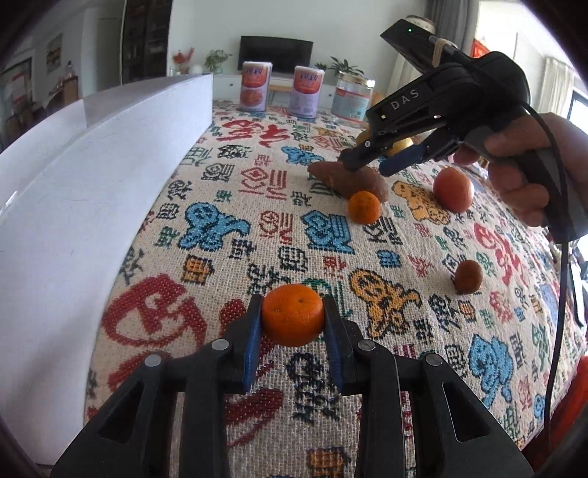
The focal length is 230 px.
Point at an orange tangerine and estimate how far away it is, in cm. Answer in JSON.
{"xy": [292, 315], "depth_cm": 9.6}
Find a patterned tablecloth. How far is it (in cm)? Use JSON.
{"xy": [279, 235], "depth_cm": 18.0}
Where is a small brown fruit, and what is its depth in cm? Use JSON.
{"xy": [469, 277], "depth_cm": 15.0}
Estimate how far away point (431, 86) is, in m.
0.100
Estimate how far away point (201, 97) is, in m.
0.262
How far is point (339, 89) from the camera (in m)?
0.413
